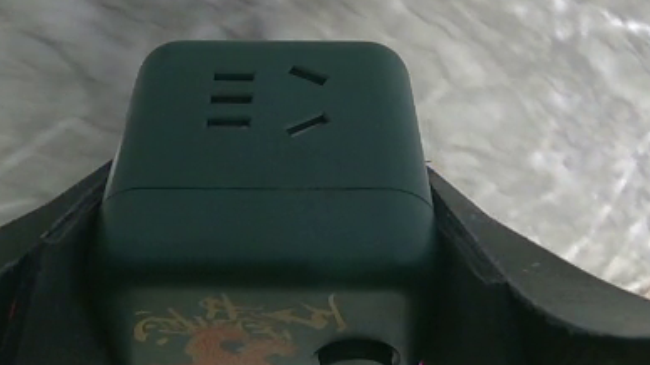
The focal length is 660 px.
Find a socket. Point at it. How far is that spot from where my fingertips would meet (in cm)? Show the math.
Where the fingertips would meet: pixel (278, 174), depth ≈ 14.9 cm
Socket: pixel (267, 243), depth ≈ 10.1 cm
Forward = object depth − fingertip depth = 10.1 − 14.9 = -4.8 cm
Right of the fingertips ≈ 0.0 cm
Down from the fingertips ≈ 0.5 cm
Total distance = √(forward² + right² + down²) = √((-4.8)² + 0.0² + 0.5²) = 4.8 cm
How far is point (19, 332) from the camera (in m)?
0.081
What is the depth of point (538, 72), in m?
0.274
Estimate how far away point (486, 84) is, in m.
0.264
